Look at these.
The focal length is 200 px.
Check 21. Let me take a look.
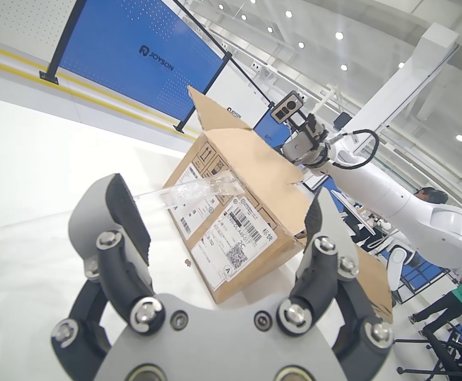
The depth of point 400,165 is 238 inches.
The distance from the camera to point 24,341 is 6 inches.
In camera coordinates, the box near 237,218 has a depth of 12 inches.
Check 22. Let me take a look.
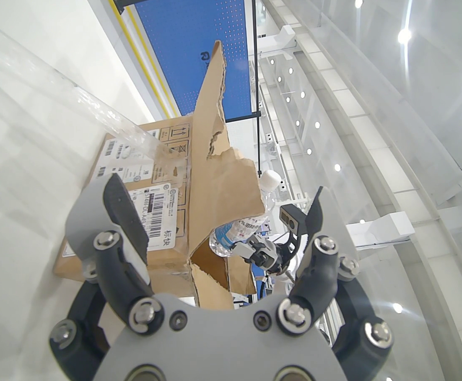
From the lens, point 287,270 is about 17 inches away.
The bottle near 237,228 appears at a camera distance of 13 inches.
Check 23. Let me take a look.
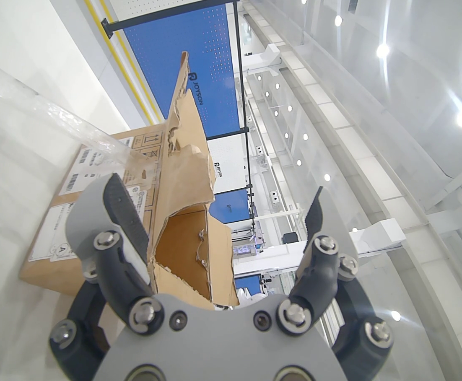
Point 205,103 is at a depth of 93 inches.
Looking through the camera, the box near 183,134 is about 16 inches away.
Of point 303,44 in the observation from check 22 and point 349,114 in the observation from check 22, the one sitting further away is point 303,44 in the observation from check 22.
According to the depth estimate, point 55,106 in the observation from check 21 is 52 inches from the camera.
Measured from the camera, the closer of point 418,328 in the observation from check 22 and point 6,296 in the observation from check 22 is point 6,296 in the observation from check 22.
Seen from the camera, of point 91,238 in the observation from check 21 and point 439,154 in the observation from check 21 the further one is point 439,154 in the observation from check 21.
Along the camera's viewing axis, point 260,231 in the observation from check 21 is 11 inches out.
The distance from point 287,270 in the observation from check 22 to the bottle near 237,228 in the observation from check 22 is 8 inches.
